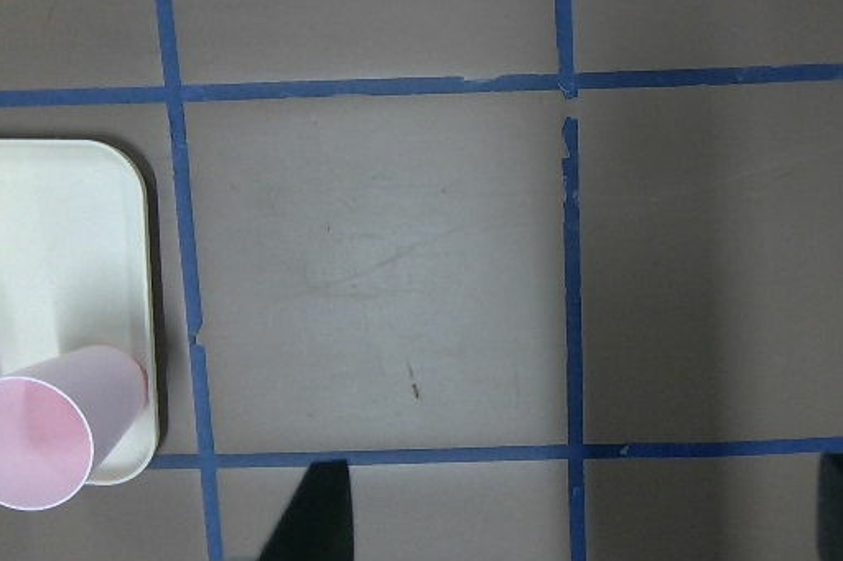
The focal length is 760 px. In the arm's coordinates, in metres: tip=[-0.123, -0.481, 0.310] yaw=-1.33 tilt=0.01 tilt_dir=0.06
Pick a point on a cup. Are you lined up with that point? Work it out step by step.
Cup: at (40, 463)
Going straight down, the gripper lands at: (544, 237)
Gap right in the image ≈ -0.301 m
Gap up in the image ≈ -0.122 m
Image right, in the arm's axes = (cos(yaw), sin(yaw)) = (cos(-1.33), sin(-1.33)) = (0.238, -0.971)
Image up, in the arm's axes = (-sin(yaw), cos(yaw)) = (0.971, 0.238)
Move = gap right × image right + gap up × image up = -0.301 × (0.238, -0.971) + (-0.122) × (0.971, 0.238) = (-0.190, 0.263) m
Target = tip + move = (-0.123, -0.481) + (-0.190, 0.263) = (-0.313, -0.218) m
Length of the move = √((-0.190)² + 0.263²) = 0.324 m
Lined up (within 0.02 m)? 0.324 ≥ 0.02, so no
